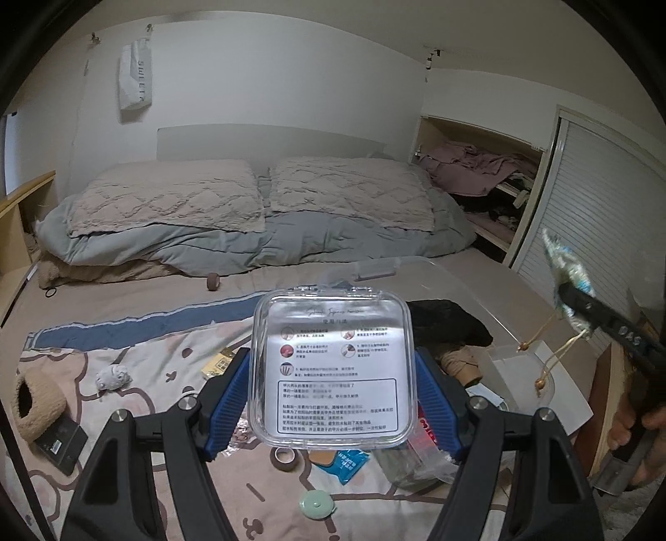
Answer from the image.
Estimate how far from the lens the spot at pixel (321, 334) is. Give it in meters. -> 0.121 m.
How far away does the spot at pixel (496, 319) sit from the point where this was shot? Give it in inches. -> 28.2 in.
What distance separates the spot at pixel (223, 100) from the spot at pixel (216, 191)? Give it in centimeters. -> 52.1 cm.
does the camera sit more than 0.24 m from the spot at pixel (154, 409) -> Yes.
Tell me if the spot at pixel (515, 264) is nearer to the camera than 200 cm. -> Yes.
